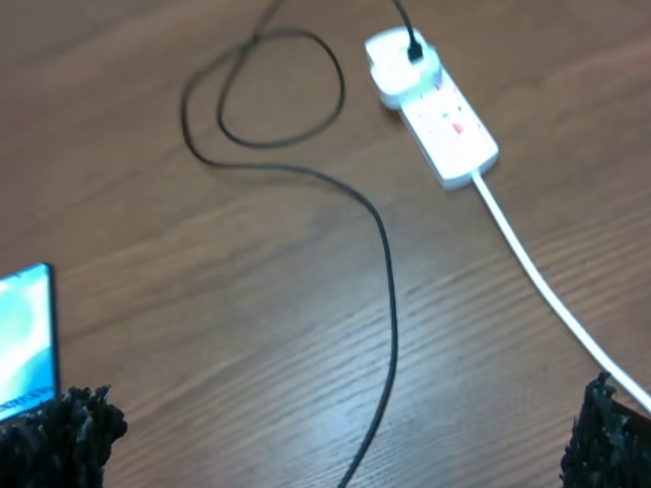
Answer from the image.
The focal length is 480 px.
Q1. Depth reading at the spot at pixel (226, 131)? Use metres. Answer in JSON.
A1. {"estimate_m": 0.573}

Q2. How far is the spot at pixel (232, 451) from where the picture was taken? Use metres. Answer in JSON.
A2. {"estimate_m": 0.425}

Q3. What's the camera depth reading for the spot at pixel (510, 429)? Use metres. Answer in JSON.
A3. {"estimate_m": 0.383}

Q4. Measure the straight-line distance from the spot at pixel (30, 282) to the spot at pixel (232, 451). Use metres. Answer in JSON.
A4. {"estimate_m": 0.299}

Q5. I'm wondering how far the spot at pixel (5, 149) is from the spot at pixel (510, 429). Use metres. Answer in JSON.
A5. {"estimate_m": 0.684}

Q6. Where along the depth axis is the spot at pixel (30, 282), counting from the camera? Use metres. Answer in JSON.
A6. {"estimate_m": 0.535}

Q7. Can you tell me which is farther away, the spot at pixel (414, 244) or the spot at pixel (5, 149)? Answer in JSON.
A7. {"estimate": "spot at pixel (5, 149)"}

